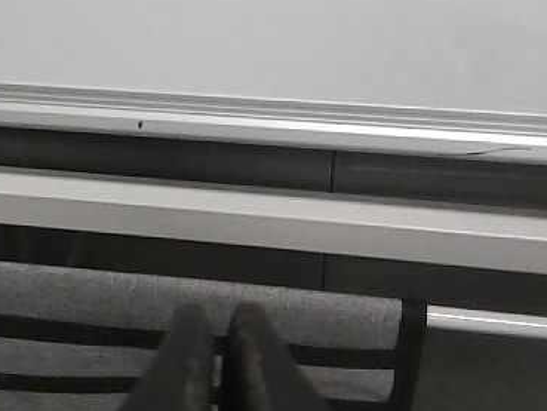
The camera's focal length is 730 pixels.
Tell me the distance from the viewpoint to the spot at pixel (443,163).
281 mm
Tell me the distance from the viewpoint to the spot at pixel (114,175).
301 mm
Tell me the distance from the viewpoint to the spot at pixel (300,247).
298 mm
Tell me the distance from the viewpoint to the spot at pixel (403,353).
334 mm
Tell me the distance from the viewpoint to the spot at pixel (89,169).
300 mm
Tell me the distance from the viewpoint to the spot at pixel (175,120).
266 mm
